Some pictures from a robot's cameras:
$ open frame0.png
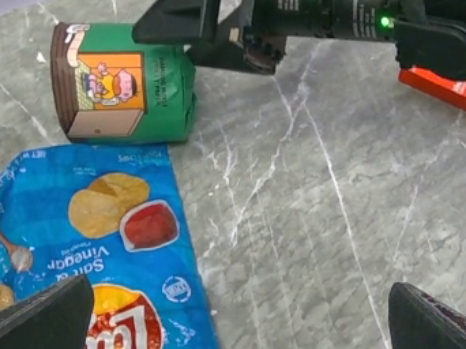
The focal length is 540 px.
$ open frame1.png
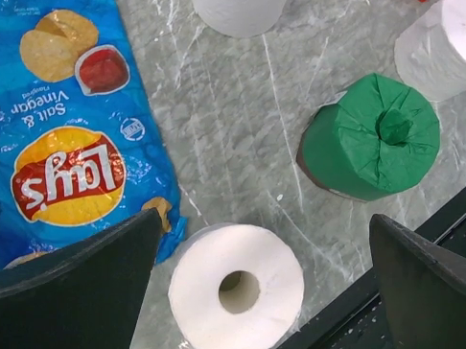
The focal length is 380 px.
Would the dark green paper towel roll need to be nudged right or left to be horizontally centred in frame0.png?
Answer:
right
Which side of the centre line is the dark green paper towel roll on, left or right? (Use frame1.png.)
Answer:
right
